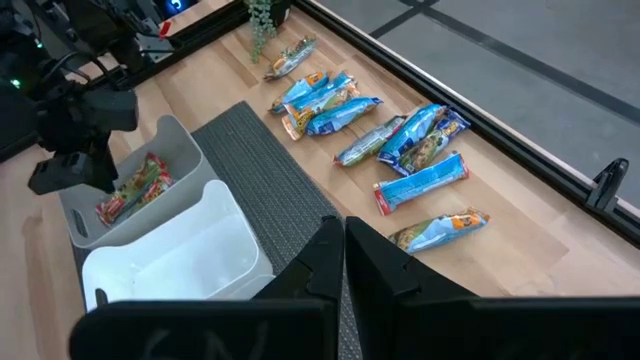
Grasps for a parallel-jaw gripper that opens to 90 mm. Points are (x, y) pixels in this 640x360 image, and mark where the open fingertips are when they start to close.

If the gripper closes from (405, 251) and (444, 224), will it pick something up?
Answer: No

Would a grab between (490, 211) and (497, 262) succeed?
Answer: No

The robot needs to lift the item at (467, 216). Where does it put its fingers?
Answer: [[433, 215], [450, 250]]

